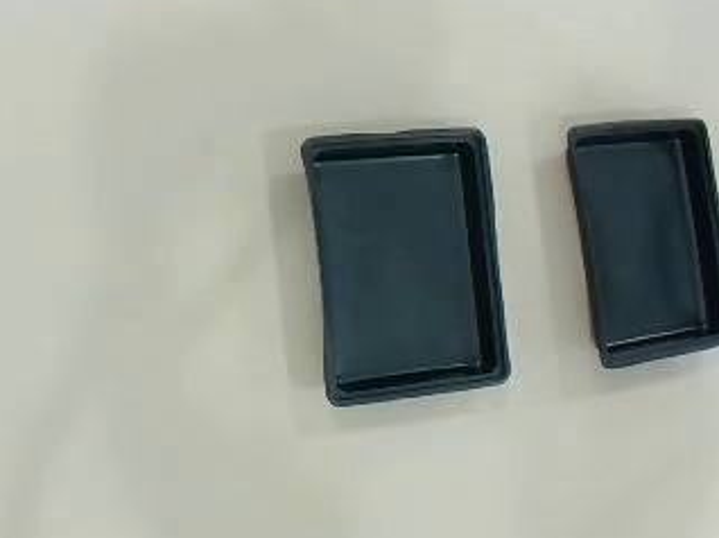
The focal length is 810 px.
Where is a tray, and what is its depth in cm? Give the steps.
Position in the image: (401, 200)
Edges: (393, 135), (419, 393)
Size in pixels = sqrt((419 - 393)^2 + (393 - 135)^2) = 259 px
Real size: about 18.8 cm
Distance from the camera = focal length * real size / size in pixels = 810 * 18.8 / 259 = 58.8 cm
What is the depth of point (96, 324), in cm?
57.3
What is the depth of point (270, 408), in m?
0.594
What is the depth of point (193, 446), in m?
0.588
